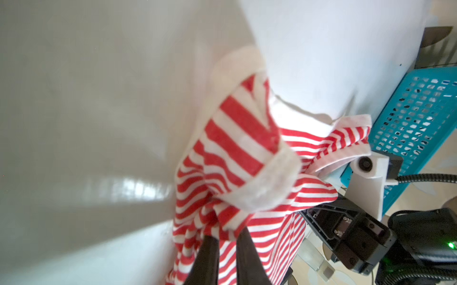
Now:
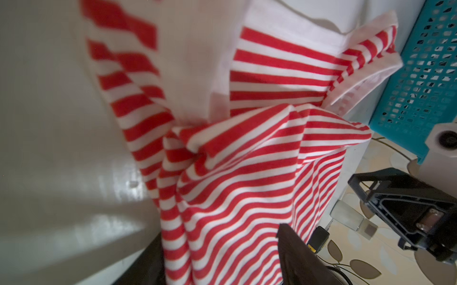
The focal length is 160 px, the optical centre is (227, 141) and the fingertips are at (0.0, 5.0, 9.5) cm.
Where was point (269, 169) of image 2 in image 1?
[264, 225]
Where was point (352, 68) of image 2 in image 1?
[336, 147]
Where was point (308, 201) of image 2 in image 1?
[285, 246]
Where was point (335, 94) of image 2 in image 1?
[320, 163]
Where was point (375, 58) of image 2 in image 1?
[353, 144]
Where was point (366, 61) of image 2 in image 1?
[346, 145]
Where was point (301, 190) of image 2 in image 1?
[281, 237]
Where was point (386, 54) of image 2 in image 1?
[361, 143]
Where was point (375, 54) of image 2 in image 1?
[354, 141]
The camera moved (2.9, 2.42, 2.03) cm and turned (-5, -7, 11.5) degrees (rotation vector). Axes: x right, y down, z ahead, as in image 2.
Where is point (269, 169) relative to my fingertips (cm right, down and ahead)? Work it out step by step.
Same point in image 1: (264, 225)
Lens distortion: small
Corrected for the turn = (264, 225) rotated by (5, 7, -11.5) degrees = (298, 200)
Shift in y = 200 - 169 = 31 px
Pixels from centre = 200 - 141 = 59 px
Depth = (focal length * move down - pixels from centre * move ahead) / shift = (160 * 2.42 - 59 * 2.03) / 31 = (387.2 - 119.77) / 31 = 267.43 / 31 = 8.6 cm
Right of the camera = (x - centre x) * depth / focal length = (269 - 227) * 8.6 / 160 = 2.3 cm
Down from the camera = (y - centre y) * depth / focal length = (169 - 141) * 8.6 / 160 = 1.5 cm
Offset = (right, down, depth) - fingertips = (2.3, 1.5, 8.6) - (0.0, 5.0, 9.5) = (2.3, -3.5, -0.9) cm
Between the fingers? no
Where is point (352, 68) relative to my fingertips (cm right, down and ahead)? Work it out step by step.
Same point in image 1: (336, 147)
Lens distortion: small, but non-square pixels can throw off triangulation
Depth ≈ 13.7 cm
Right of the camera ≈ 10.7 cm
Down from the camera ≈ -5.9 cm
Offset = (right, down, depth) - fingertips = (10.7, -5.9, 13.7) - (0.0, 5.0, 9.5) = (10.7, -10.9, 4.2) cm
Between the fingers? no
